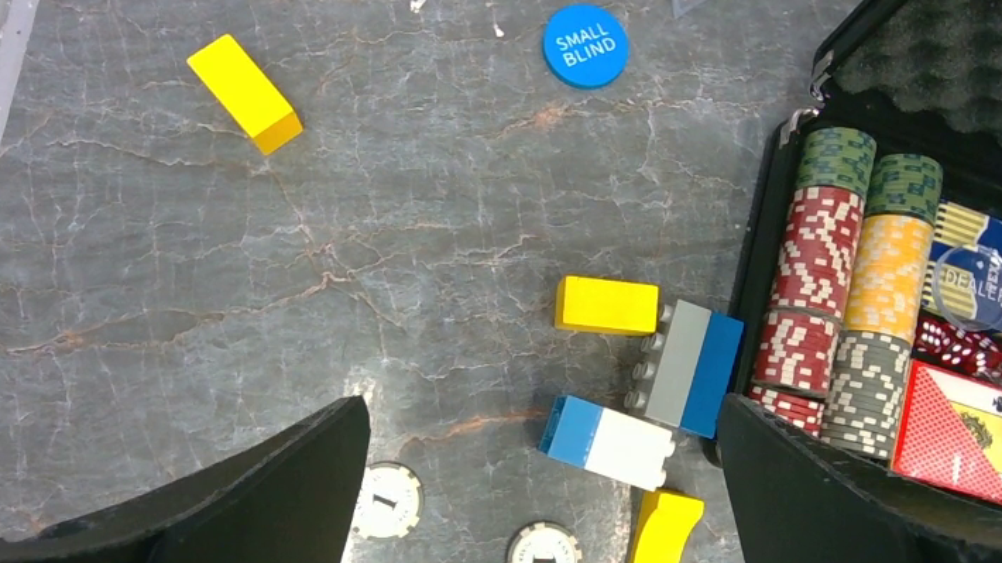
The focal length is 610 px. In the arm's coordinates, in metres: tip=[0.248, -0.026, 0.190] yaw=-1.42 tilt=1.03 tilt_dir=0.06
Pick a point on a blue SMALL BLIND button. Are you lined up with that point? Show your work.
Blue SMALL BLIND button: at (583, 30)
Spot straight below the gripper: (493, 419)
Gap right in the picture ~ 0.050 m
Gap up in the picture ~ 0.223 m
Picture right, in the arm's axes = (cos(yaw), sin(yaw)) = (cos(-1.42), sin(-1.42)) = (0.150, -0.989)
Picture up, in the arm's axes = (-sin(yaw), cos(yaw)) = (0.989, 0.150)
Move = gap right * picture right + gap up * picture up = 0.050 * (0.150, -0.989) + 0.223 * (0.989, 0.150) = (0.228, -0.016) m
New position = tip + move = (0.248, -0.026) + (0.228, -0.016) = (0.476, -0.042) m
Length of the move = sqrt(0.228**2 + (-0.016)**2) = 0.229 m
Lined up (within 0.02 m)? 0.229 >= 0.02, so no
